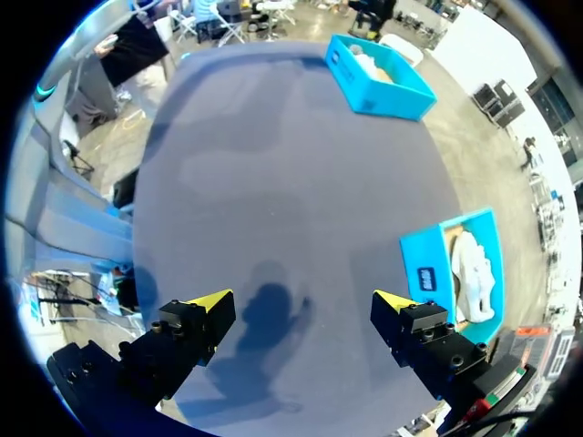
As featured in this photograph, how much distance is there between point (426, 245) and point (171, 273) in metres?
0.539

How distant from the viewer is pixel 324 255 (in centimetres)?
39.2

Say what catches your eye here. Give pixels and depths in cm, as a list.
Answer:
- dark table (273, 182): 41.3 cm

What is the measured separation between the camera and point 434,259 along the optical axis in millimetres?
315

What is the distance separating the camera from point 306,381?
0.316 metres

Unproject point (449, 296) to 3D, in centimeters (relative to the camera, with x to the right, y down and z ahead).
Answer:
(28.1, 14.1, 27.3)

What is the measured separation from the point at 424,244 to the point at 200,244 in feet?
1.526

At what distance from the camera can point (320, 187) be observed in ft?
1.404

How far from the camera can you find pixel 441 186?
1.657ft

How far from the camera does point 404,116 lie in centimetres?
53.8

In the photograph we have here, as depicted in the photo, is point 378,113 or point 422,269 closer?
point 422,269

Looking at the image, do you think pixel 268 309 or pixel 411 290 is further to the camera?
pixel 411 290

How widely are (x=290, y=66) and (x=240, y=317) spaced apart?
2.646ft

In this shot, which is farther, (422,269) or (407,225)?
(407,225)

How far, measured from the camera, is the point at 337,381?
12.79 inches

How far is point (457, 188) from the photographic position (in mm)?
523

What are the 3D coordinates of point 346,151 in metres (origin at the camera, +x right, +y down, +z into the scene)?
(0.110, -0.188, 0.466)

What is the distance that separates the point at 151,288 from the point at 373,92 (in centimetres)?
75.3
